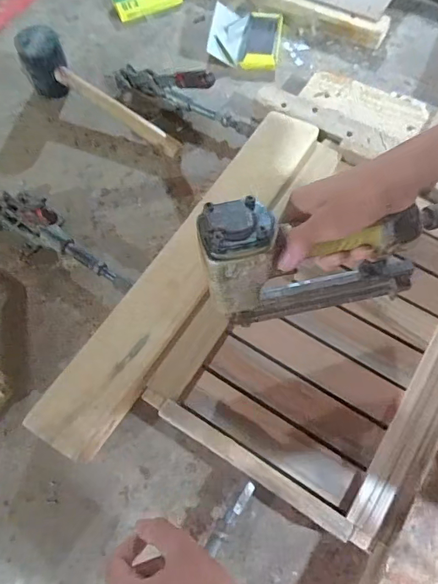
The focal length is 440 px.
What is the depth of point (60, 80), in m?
0.662
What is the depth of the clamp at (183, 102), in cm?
67.2
